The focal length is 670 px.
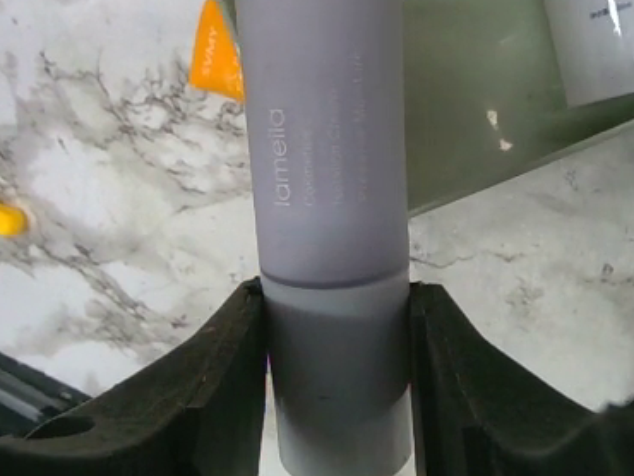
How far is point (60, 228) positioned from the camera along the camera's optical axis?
1.465 ft

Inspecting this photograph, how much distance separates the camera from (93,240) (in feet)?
1.41

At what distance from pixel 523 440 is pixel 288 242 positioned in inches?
2.77

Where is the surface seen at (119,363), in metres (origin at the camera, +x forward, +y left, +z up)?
(0.439, 0.124, -0.079)

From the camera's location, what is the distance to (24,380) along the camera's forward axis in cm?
51.2

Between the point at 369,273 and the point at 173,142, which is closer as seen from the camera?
the point at 369,273

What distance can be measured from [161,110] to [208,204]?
0.06m

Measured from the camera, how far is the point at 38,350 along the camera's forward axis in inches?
19.38

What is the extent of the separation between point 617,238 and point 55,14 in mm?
341

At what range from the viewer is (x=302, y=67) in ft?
0.38

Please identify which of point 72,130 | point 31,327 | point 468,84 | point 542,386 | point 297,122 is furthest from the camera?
point 31,327

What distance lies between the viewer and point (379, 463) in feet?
0.46

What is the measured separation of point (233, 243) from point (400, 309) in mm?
231

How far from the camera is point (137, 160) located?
1.277 feet

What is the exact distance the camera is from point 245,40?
0.400 feet

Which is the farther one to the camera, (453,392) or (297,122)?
(297,122)

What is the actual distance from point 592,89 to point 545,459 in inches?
6.23

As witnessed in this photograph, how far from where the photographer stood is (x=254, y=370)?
11.7cm

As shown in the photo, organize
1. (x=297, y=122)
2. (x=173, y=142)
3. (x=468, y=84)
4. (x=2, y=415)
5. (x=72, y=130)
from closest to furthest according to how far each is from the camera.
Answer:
(x=297, y=122) < (x=468, y=84) < (x=173, y=142) < (x=72, y=130) < (x=2, y=415)

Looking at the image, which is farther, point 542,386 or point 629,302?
point 629,302

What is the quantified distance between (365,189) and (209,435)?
0.177 feet

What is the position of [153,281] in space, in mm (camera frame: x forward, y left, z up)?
(402, 94, -25)

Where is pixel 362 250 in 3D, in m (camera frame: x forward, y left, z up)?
(0.126, -0.009, -0.002)
